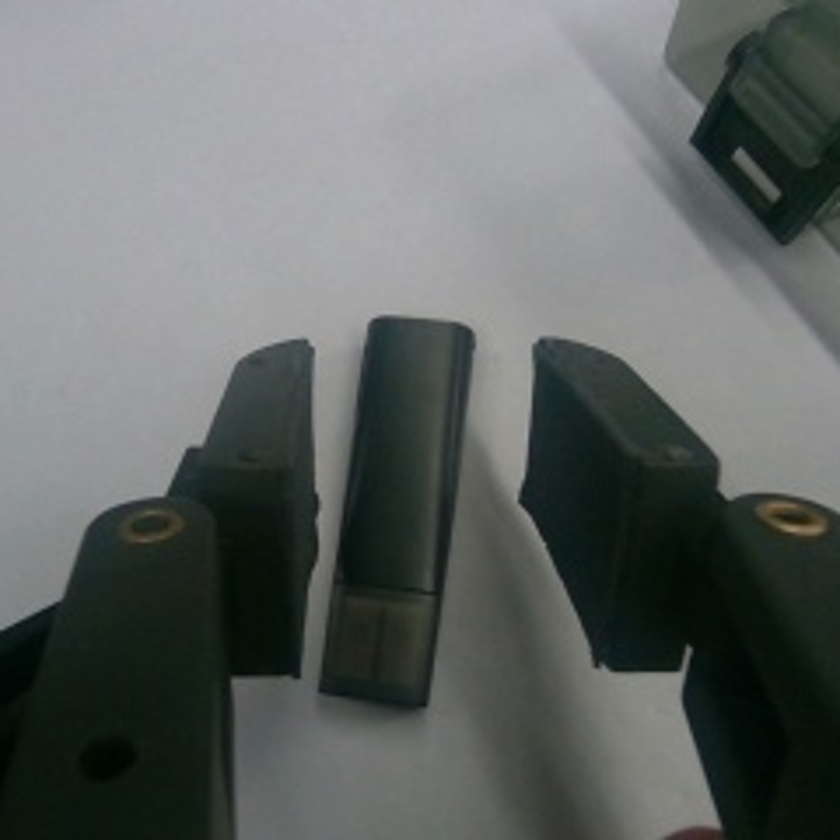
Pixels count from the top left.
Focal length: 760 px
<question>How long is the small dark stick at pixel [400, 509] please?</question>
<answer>~0.060 m</answer>
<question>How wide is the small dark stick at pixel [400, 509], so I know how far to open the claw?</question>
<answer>~0.017 m</answer>
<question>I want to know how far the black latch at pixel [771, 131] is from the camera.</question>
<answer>~0.126 m</answer>
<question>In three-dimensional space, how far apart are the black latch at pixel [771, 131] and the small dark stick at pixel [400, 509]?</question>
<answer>~0.088 m</answer>
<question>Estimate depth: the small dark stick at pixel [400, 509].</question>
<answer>~0.115 m</answer>
